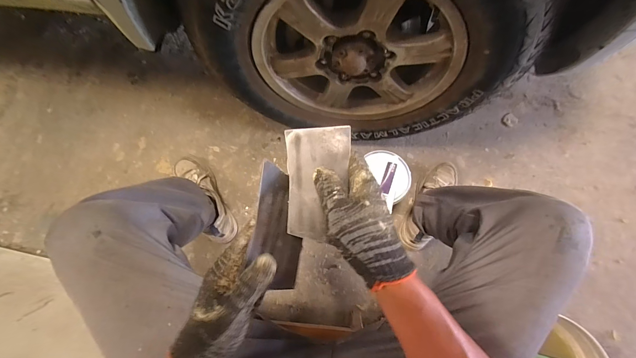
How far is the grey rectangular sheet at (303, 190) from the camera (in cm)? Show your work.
Opposite edges: (317, 128), (321, 242)
True size ~ 12.4 cm
Size in pixels = sqrt((321 - 317)**2 + (242 - 128)**2) = 114 px
Focal length ~ 280 px
Distance = focal length * true size / size in pixels = 280 * 12.4 / 114 = 30.5 cm
